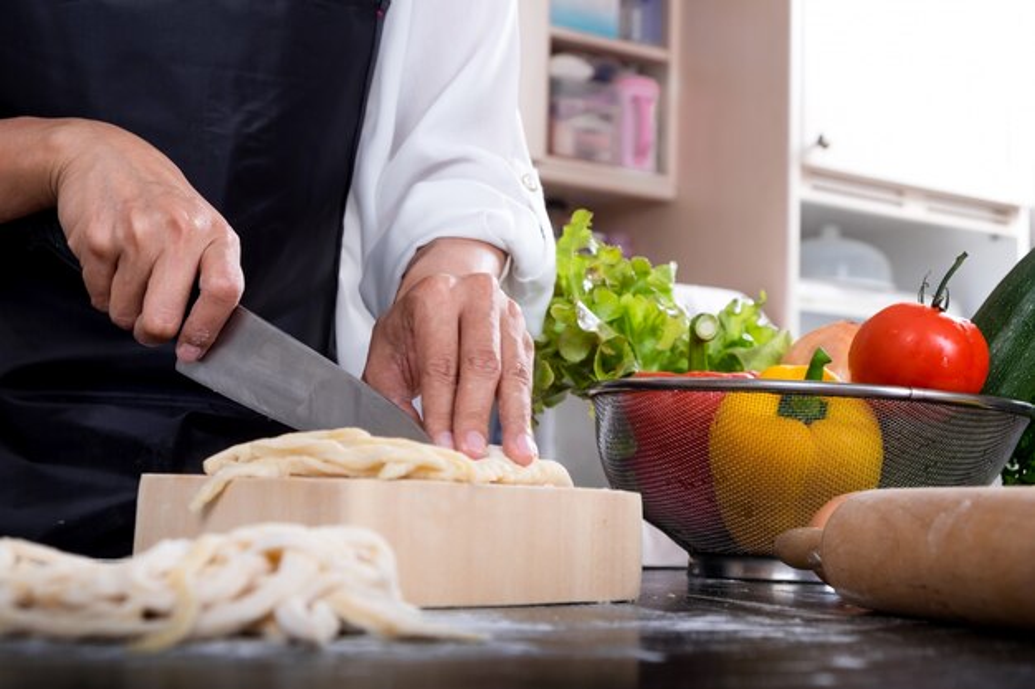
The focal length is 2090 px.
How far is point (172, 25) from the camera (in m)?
1.34
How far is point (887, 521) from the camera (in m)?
1.00
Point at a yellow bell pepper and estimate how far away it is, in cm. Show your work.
Position in the image: (789, 456)
Endpoints: (720, 506), (865, 402)
Apparent span = √((865 − 720)² + (506 − 402)²) = 178 px
True span ≈ 10.8 cm
Depth = focal length × true span ÷ apparent span = 2090 × 10.8 ÷ 178 = 126.8 cm
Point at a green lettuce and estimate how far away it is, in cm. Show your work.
Position in the image: (632, 323)
Endpoints: (549, 313), (787, 342)
Apparent span = √((787 − 549)² + (342 − 313)²) = 240 px
True span ≈ 17.6 cm
Depth = focal length × true span ÷ apparent span = 2090 × 17.6 ÷ 240 = 153.3 cm
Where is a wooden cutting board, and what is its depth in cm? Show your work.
Position in the image: (437, 534)
Endpoints: (139, 494), (635, 554)
Apparent span = √((635 − 139)² + (554 − 494)²) = 500 px
True span ≈ 24.3 cm
Depth = focal length × true span ÷ apparent span = 2090 × 24.3 ÷ 500 = 101.6 cm
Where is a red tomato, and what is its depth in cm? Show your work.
Position in the image: (920, 351)
Endpoints: (852, 344), (987, 357)
Apparent span = √((987 − 852)² + (357 − 344)²) = 136 px
True span ≈ 8.5 cm
Depth = focal length × true span ÷ apparent span = 2090 × 8.5 ÷ 136 = 130.6 cm
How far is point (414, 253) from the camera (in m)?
1.39
